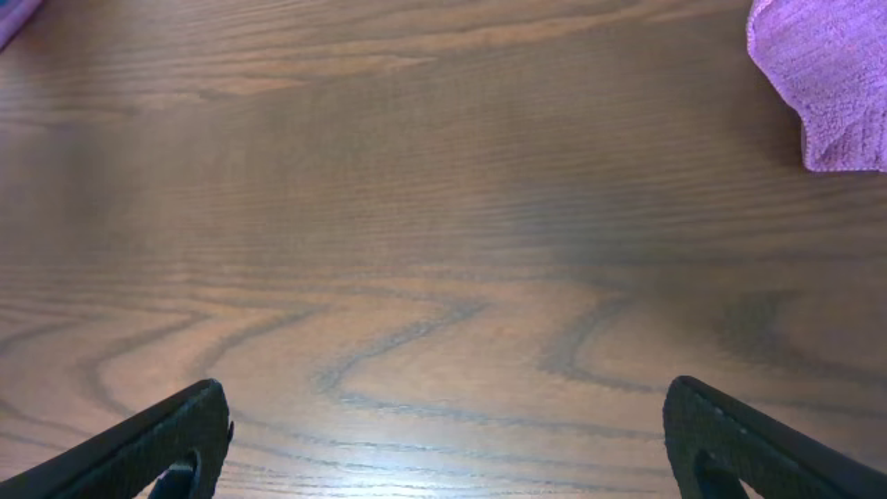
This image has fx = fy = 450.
> How far does the hand have to reach forward to get level with the purple cloth at (818,39)? Give it in metres.
0.199 metres.
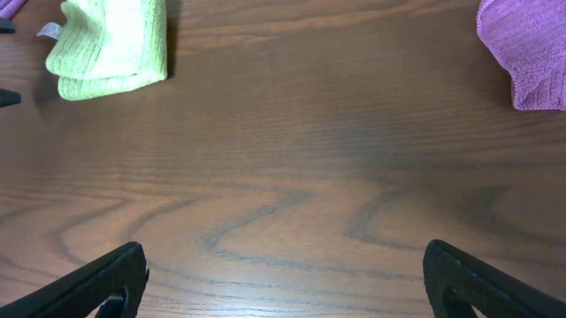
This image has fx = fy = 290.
> How far does the hand have to reach forward to get level with the purple cloth at (522,25)? Give it in metres.
0.200 metres.
